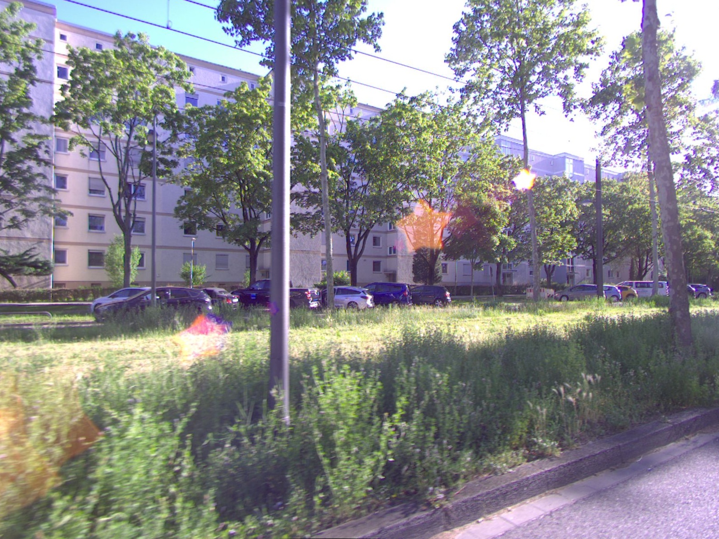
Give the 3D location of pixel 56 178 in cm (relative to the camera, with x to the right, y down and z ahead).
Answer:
(-2599, -744, 3660)

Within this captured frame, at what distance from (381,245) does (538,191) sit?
17199mm

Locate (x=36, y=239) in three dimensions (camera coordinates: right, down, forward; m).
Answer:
(-23.05, -2.06, 30.33)

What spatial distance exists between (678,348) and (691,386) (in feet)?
3.91

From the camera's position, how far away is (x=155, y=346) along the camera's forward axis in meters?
8.58

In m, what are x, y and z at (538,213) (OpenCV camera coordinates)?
(14.68, -4.48, 37.37)

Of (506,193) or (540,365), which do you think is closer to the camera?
(540,365)

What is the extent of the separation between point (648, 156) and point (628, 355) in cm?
302

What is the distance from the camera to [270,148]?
119 inches

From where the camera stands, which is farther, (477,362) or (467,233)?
(467,233)

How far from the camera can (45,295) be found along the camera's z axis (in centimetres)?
2784

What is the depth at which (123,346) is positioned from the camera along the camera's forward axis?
8081 mm

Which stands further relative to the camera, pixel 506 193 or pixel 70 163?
pixel 506 193

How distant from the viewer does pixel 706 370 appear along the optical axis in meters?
5.73

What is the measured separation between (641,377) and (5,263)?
32.6 metres

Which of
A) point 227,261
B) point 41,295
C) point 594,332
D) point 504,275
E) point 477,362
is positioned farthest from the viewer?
point 504,275

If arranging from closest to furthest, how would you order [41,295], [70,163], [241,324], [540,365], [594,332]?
[540,365] < [594,332] < [241,324] < [41,295] < [70,163]

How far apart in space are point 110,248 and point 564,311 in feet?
98.1

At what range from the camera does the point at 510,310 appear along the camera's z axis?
745 inches

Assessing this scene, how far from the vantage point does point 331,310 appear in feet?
54.3

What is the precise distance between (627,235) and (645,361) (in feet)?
167

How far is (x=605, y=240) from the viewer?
169 ft

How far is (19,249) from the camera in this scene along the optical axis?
1173 inches
